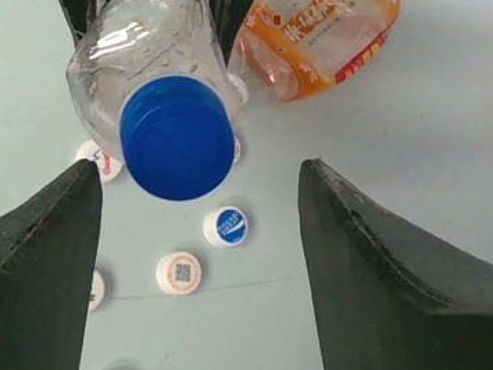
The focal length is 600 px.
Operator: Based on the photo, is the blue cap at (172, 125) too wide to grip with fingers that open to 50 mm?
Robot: no
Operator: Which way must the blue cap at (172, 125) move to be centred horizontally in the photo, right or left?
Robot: right
